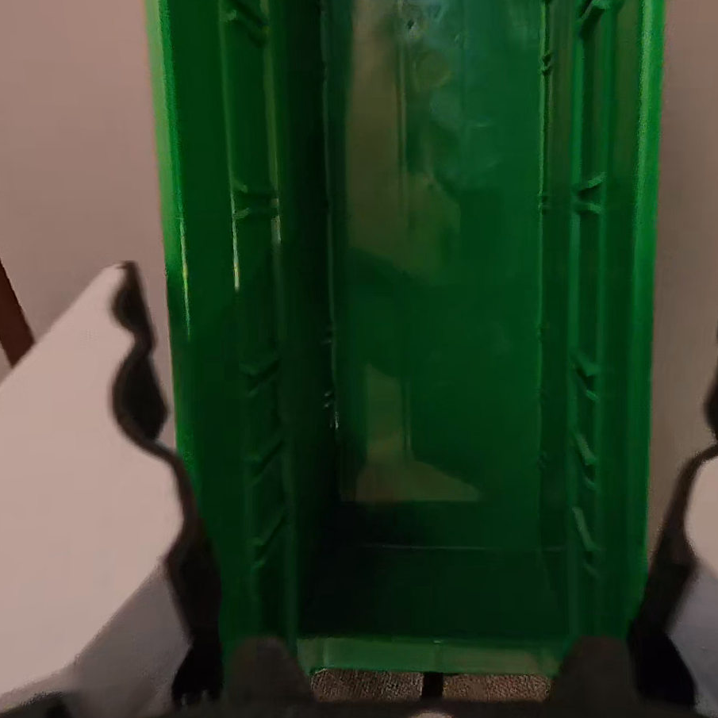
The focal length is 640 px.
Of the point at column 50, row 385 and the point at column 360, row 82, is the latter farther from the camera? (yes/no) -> yes
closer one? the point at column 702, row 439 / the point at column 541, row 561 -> the point at column 541, row 561
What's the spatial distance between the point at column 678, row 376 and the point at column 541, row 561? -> 13.8 centimeters
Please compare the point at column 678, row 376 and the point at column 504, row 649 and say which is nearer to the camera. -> the point at column 504, row 649
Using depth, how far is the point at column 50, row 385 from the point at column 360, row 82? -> 15.0 centimeters
